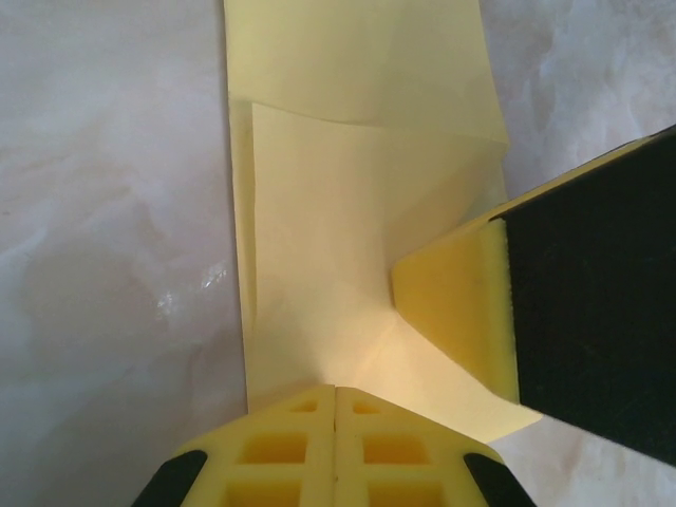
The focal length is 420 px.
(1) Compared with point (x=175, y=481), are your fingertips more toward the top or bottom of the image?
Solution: Top.
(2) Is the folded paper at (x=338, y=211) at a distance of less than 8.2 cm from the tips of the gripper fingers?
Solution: Yes.
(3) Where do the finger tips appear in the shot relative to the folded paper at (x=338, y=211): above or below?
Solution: Below.
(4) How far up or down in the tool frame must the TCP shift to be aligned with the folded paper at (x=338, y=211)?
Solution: 3.6 cm up.
